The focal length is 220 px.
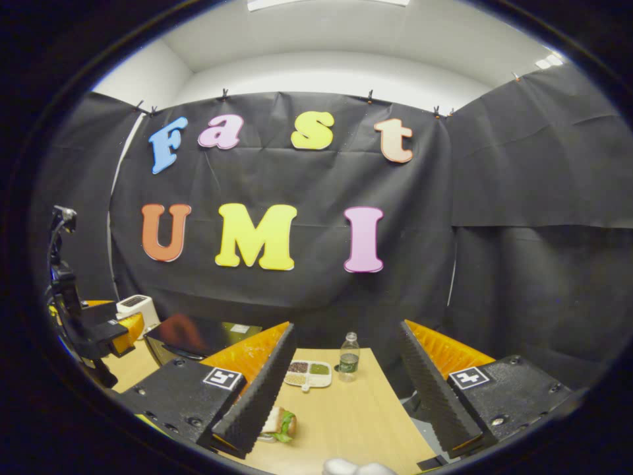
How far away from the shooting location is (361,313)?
842 mm

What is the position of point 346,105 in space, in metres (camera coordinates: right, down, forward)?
(0.136, -0.802, 0.932)

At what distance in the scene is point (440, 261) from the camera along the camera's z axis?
817 mm

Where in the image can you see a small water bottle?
(348,357)

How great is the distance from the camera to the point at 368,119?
0.933 metres

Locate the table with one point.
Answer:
(350, 422)

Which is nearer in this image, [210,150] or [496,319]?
[496,319]

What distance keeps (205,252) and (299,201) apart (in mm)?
484

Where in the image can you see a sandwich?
[279, 422]

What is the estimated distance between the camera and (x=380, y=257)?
0.857m

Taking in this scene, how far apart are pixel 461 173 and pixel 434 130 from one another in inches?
13.53

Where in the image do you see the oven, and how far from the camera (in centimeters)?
(198, 334), 49.1 centimeters

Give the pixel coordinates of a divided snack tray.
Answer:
(306, 374)

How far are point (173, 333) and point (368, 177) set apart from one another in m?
0.998

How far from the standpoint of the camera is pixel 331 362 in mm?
656

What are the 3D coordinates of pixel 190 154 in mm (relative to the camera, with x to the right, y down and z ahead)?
(-652, -476, 867)

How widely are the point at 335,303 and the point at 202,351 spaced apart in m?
0.577

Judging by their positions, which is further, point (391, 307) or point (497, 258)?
point (391, 307)

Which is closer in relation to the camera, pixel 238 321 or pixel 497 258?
pixel 497 258

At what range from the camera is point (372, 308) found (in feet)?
2.761

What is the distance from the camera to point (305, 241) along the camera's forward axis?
0.872 meters

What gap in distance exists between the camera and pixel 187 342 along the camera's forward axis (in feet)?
1.427
